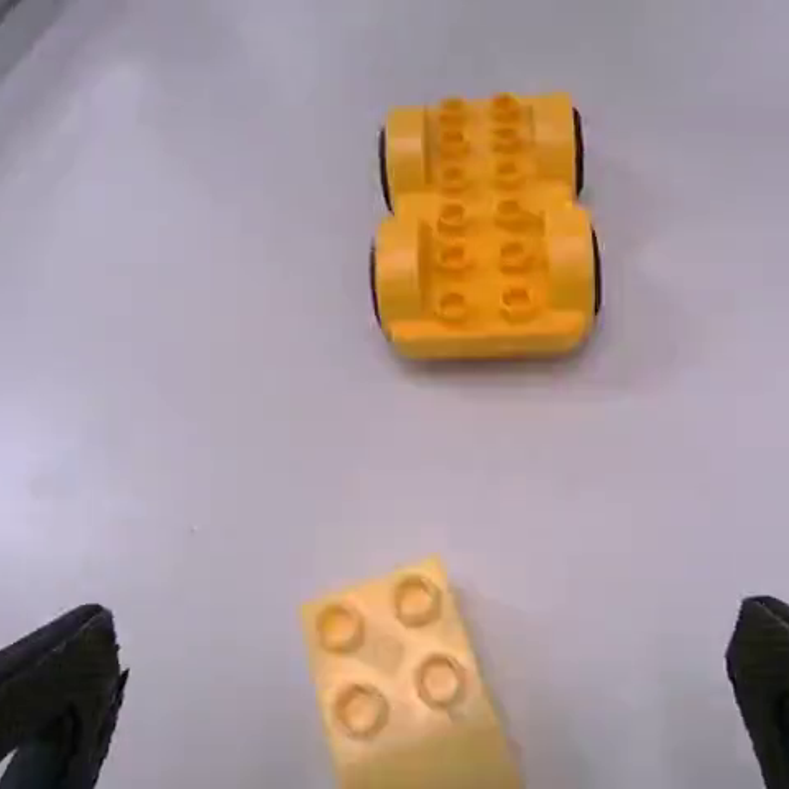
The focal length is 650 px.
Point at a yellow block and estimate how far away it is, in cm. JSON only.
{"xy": [405, 702], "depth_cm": 11.9}
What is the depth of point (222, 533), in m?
0.17
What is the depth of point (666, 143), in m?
0.22
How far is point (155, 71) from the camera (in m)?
0.29
